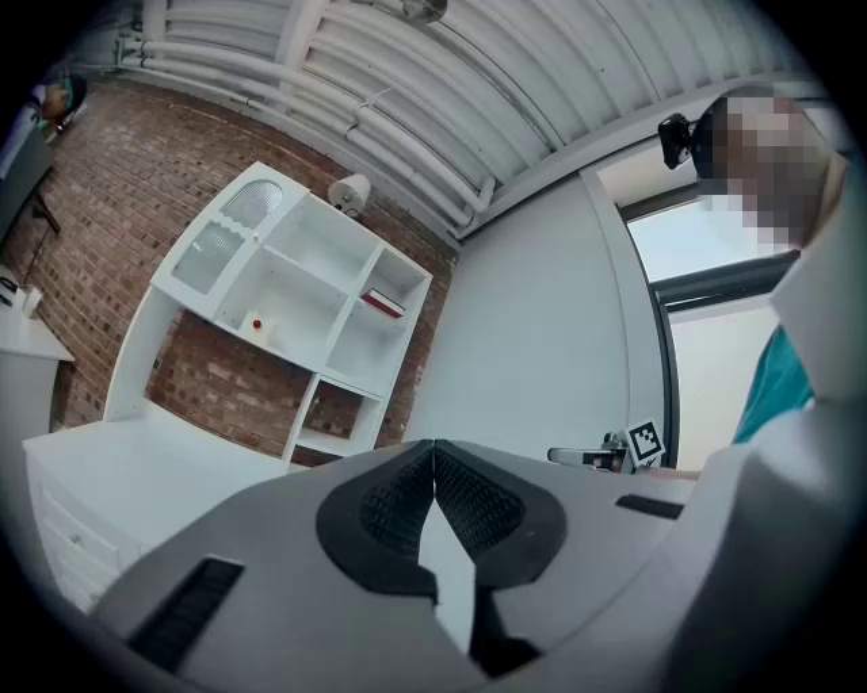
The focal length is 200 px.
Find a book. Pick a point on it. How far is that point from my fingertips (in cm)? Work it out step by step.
Where the fingertips would meet: pixel (445, 438), depth ≈ 11.0 cm
Book: pixel (377, 299), depth ≈ 77.9 cm
Ahead = object depth - fingertip depth = 77.9 - 11.0 = 66.9 cm
Right of the fingertips ≈ -22.2 cm
Down from the fingertips ≈ -23.0 cm
Distance = √(ahead² + right² + down²) = √(66.9² + (-22.2)² + (-23.0)²) = 74.1 cm
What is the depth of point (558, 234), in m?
0.923
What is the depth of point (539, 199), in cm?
115.4
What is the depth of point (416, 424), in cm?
112.9
